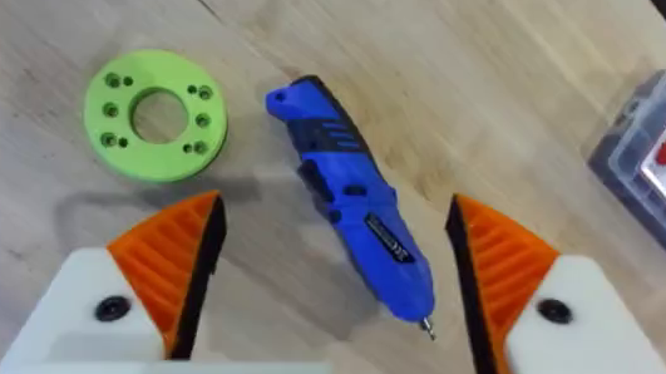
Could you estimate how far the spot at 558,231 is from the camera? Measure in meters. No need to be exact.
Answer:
0.43
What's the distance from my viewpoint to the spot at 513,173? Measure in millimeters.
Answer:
414
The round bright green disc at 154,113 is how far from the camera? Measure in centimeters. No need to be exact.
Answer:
32
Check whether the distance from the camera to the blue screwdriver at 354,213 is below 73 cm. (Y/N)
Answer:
Y
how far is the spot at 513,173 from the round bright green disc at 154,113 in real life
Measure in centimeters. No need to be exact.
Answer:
30
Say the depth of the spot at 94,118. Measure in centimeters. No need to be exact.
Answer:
29
